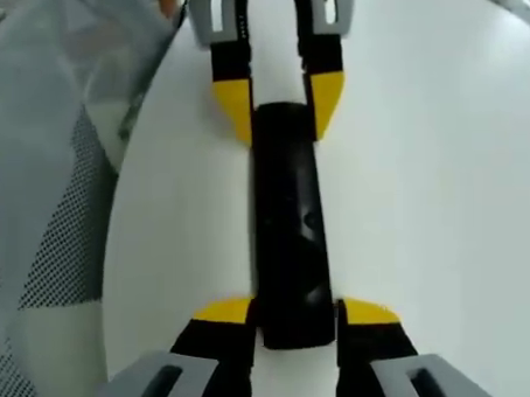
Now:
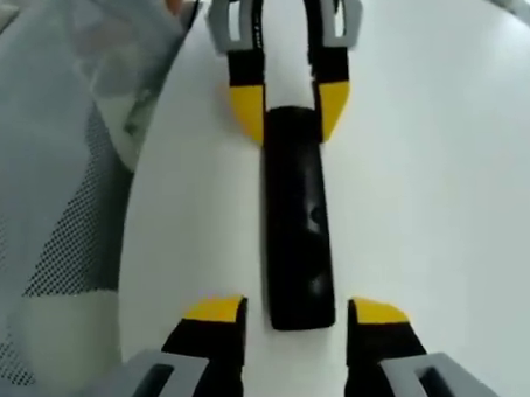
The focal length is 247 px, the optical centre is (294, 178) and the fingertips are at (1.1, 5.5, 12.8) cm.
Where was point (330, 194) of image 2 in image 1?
[326, 196]
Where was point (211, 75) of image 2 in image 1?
[200, 76]
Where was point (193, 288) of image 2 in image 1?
[183, 298]
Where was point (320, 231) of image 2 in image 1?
[315, 238]
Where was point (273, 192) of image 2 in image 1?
[263, 194]
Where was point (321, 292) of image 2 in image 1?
[318, 301]
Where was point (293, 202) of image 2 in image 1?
[285, 205]
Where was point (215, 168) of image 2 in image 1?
[203, 171]
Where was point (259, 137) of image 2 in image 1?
[247, 136]
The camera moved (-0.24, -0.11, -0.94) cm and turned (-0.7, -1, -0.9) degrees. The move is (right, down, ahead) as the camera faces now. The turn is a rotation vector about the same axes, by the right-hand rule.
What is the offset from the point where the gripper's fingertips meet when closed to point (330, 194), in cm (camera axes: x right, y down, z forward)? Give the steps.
Match in image 1: (326, 196)
Lens distortion: small
With the camera's turn undone = (326, 196) rotated by (0.7, 1, 0.9) degrees = (330, 194)
Disparity in x = 330 - 330 = 0 px, too small to triangulate
Depth ≈ 16.4 cm
Right of the camera = (x - centre x) × depth / focal length = (330 - 294) × 16.4 / 247 = 2.4 cm
Down from the camera = (y - centre y) × depth / focal length = (194 - 178) × 16.4 / 247 = 1.1 cm
Offset = (right, down, depth) - fingertips = (2.4, 1.1, 16.4) - (1.1, 5.5, 12.8) = (1.3, -4.4, 3.6) cm
Would the fingertips close on that exact spot? no
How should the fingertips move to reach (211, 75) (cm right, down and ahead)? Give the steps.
Match in image 1: (200, 76)
Lens distortion: too large to triangulate
Depth ≈ 20.9 cm
Right of the camera ≈ -7.7 cm
Down from the camera ≈ -9.7 cm
Offset = (right, down, depth) - fingertips = (-7.7, -9.7, 20.9) - (1.1, 5.5, 12.8) = (-8.8, -15.2, 8.1) cm
Would the fingertips close on that exact spot? no
